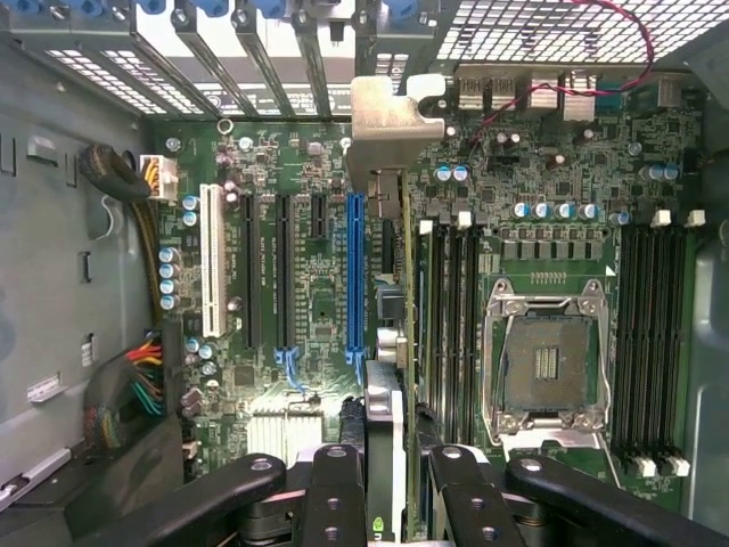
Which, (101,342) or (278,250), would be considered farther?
(278,250)

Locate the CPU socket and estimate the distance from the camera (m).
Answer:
(546, 365), 0.272 m

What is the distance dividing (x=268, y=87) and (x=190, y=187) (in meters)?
0.08

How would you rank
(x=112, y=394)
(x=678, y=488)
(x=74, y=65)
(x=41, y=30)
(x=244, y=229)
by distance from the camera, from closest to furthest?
1. (x=41, y=30)
2. (x=74, y=65)
3. (x=112, y=394)
4. (x=244, y=229)
5. (x=678, y=488)

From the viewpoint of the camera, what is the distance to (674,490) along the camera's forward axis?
0.28 m

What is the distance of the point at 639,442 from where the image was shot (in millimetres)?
275

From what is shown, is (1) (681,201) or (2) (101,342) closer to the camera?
(2) (101,342)

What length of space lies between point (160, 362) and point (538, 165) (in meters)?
0.24

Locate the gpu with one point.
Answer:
(386, 393)

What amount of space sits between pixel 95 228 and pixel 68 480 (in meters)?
0.11

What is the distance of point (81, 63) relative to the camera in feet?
0.57

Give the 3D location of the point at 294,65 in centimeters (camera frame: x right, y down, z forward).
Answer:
(-2.8, -8.8, 18.4)

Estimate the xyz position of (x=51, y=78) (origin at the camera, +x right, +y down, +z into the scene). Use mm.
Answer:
(-127, -82, 180)

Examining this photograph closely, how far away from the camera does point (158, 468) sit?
0.722ft

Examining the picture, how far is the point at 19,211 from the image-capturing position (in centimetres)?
16.5

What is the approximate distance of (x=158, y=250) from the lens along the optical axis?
0.26 m

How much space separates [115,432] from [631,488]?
300 millimetres

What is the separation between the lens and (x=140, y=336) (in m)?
0.25

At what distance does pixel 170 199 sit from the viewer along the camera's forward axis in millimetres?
252
